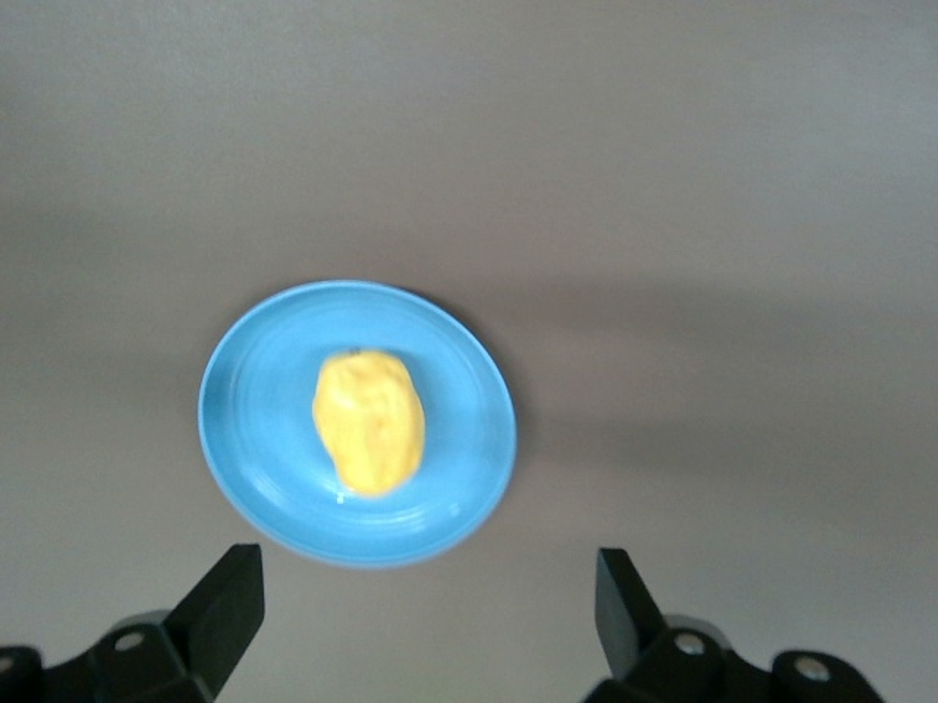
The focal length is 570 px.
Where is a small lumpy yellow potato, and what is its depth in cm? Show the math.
Location: (367, 403)
Endpoints: (343, 353), (396, 485)
Apparent size = √((396 - 343)² + (485 - 353)²) = 142 px
True size ≈ 8.3 cm
Depth = focal length × true size / apparent size = 570 × 8.3 / 142 = 33.3 cm
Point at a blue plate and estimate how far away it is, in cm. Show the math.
Location: (266, 453)
Endpoints: (200, 423), (515, 423)
Apparent size = 515 - 200 = 315 px
True size ≈ 19.7 cm
Depth = focal length × true size / apparent size = 570 × 19.7 / 315 = 35.6 cm
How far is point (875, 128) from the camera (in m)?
0.31
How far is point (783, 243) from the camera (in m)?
0.33
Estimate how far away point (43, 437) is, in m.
0.38
